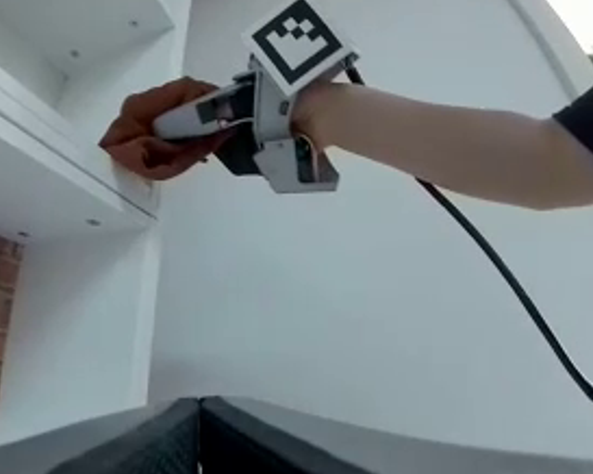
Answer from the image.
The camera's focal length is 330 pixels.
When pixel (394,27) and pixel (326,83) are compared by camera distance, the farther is pixel (394,27).
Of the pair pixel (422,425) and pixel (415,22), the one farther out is pixel (415,22).
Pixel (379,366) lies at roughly 0.56 m from the camera.
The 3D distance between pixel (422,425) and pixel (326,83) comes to 0.53 m.
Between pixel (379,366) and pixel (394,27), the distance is 0.81 m.
